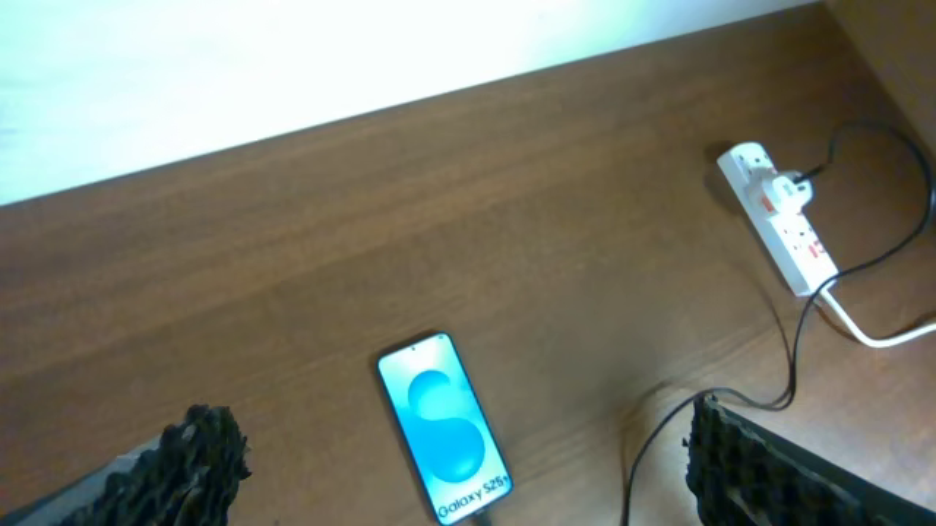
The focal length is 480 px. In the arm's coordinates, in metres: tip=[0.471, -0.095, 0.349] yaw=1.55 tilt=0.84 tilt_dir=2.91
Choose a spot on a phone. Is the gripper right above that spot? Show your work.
Phone: at (433, 401)
Going straight down, the gripper lands at: (371, 437)
Offset right in the image ≈ 0.053 m
Offset up in the image ≈ 0.033 m
Image right, in the arm's axes = (cos(yaw), sin(yaw)) = (cos(1.55), sin(1.55)) = (0.021, 1.000)
Image up, in the arm's axes = (-sin(yaw), cos(yaw)) = (-1.000, 0.021)
Move = offset right × image right + offset up × image up = 0.053 × (0.021, 1.000) + 0.033 × (-1.000, 0.021) = (-0.032, 0.054) m
New position = tip + move = (0.471, -0.095) + (-0.032, 0.054) = (0.439, -0.041) m
Distance to move = √((-0.032)² + 0.054²) = 0.063 m
Lined up (within 0.02 m)? 0.063 ≥ 0.02, so no
